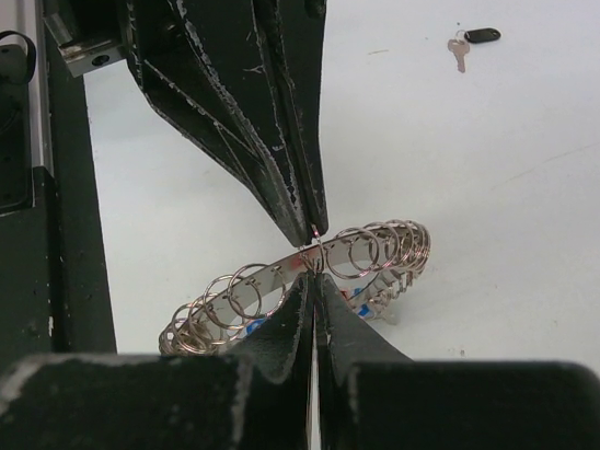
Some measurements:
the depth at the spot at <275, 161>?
Maybe 13.1 cm.
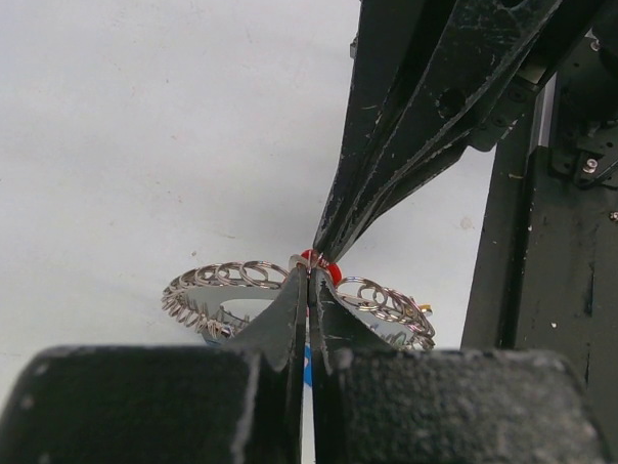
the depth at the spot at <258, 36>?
Maybe 47.6 cm.
